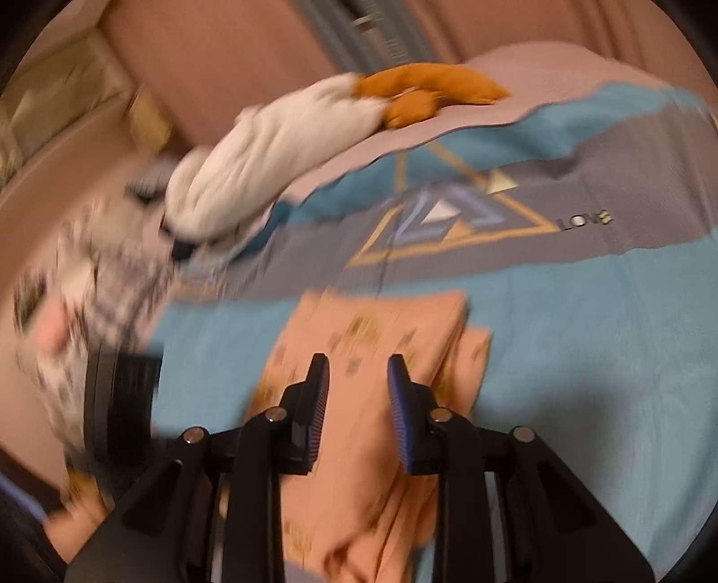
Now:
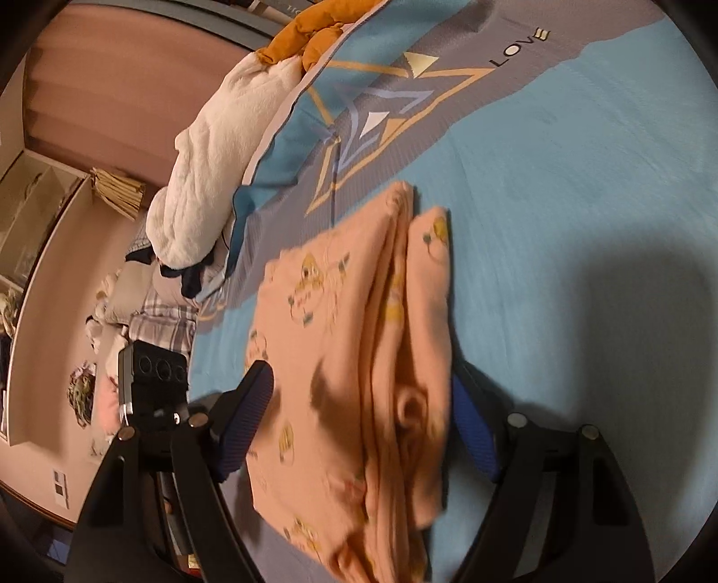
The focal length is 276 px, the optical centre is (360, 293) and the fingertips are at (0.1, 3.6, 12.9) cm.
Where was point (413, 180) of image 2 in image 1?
[469, 298]
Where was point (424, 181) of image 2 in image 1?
[477, 301]
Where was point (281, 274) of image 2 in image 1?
[326, 311]
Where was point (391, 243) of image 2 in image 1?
[449, 342]
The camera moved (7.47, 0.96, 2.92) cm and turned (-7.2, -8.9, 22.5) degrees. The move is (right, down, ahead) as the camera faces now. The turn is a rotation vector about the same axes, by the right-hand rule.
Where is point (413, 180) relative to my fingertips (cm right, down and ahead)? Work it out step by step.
Same point in image 1: (469, 298)
Lens distortion: small
Without the rotation = (469, 298) rotated by (7.2, 8.9, -22.5) degrees = (509, 208)
Disparity in x = 509 - 413 = 96 px
Pixels from centre = 509 - 360 = 149 px
Depth = (focal length * move right - pixels from centre * move ahead) / disparity = (276 * 7.47 - 149 * 2.92) / 96 = (2061.72 - 435.08) / 96 = 1626.64 / 96 = 16.9 cm
Right of the camera: about 3.5 cm
Down from the camera: about -7.4 cm
Offset = (right, down, depth) - fingertips = (3.5, -7.4, 16.9) - (0.1, 3.6, 12.9) = (3.4, -11.0, 4.0) cm
Between the fingers? no
